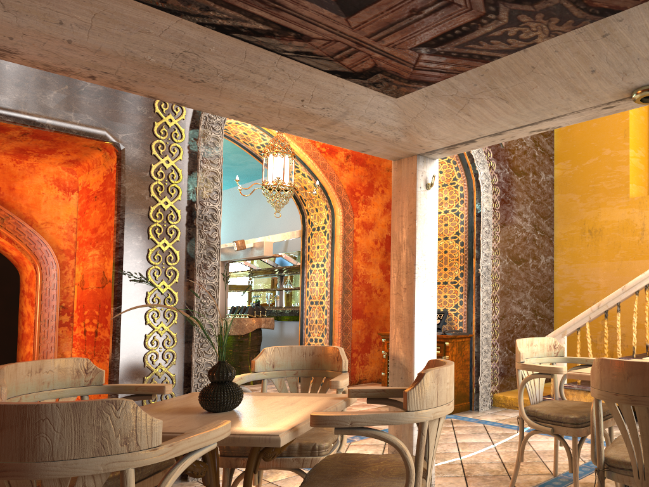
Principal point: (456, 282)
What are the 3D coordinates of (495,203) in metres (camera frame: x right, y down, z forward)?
(0.57, -1.13, 7.81)

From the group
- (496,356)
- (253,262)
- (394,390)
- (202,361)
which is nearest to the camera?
(394,390)

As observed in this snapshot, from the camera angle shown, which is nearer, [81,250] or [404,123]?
[404,123]

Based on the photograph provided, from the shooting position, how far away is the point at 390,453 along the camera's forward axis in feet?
12.2

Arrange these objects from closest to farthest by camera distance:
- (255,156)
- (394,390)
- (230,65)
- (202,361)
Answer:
(230,65), (394,390), (202,361), (255,156)

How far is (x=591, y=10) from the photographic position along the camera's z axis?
206 cm

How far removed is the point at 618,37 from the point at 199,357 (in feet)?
13.1

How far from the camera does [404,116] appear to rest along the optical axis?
3092 millimetres

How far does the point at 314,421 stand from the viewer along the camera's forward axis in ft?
7.14

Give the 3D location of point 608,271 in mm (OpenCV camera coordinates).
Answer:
(2364, -172, 8325)

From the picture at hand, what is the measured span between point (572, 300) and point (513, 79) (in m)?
6.47

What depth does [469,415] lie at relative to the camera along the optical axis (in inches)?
279

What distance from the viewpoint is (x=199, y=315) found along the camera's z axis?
4.54m

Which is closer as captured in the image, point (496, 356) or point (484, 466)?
point (484, 466)

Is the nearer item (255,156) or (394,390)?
(394,390)

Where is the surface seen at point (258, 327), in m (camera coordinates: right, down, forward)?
(-3.55, 0.82, 9.78)

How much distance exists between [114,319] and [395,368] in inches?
90.3

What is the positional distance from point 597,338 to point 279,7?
7270mm

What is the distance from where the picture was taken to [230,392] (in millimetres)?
2534

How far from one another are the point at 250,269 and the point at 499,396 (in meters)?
7.08

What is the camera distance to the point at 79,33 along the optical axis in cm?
205

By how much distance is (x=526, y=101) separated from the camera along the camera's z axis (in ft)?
9.01

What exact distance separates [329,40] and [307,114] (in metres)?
0.67
